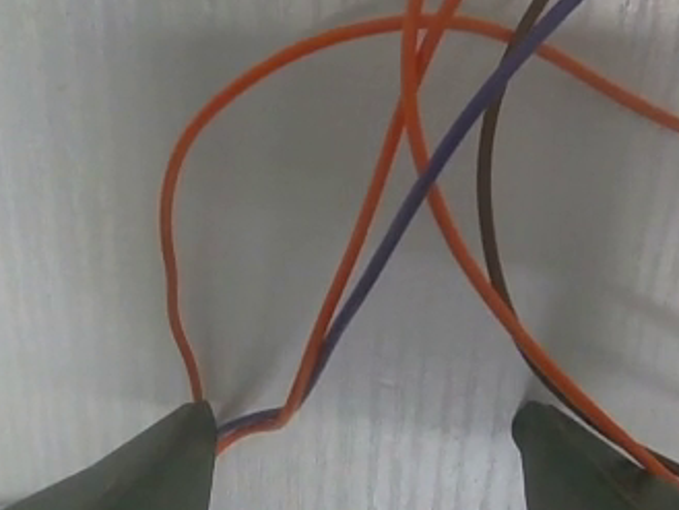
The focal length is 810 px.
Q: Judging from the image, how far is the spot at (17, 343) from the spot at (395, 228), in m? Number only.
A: 0.080
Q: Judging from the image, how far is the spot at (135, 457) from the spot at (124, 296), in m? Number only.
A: 0.048
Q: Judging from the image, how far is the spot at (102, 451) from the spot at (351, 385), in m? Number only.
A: 0.057
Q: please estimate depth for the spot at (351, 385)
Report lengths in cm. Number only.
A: 15.6
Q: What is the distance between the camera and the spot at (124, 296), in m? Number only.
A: 0.156
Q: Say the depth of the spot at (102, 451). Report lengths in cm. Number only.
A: 17.1
